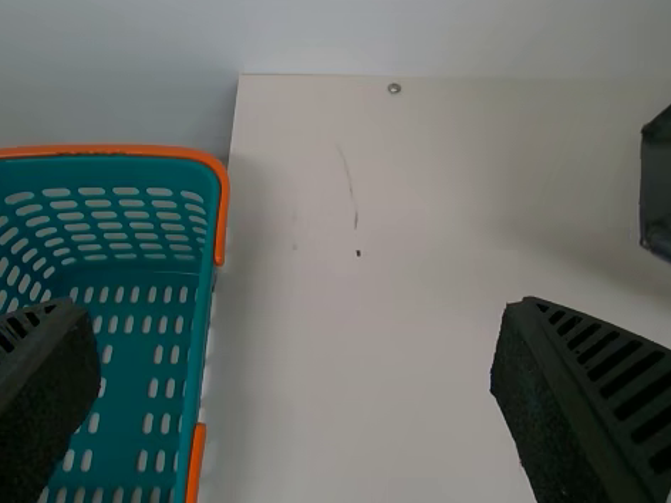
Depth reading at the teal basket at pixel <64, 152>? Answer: 48.1 centimetres
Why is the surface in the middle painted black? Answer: It isn't black; the surface is white or off-white.
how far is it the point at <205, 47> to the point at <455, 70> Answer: 27.1 centimetres
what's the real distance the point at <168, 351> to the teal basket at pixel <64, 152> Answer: 23.7 centimetres
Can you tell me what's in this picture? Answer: A teal plastic basket with an orange rim sits at the left of a mostly bare white surface, with dark ridged gripper fingers reaching in from the edges.
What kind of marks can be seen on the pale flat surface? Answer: There is a thin, dark, scratch-like line with a small dark spot just below it.
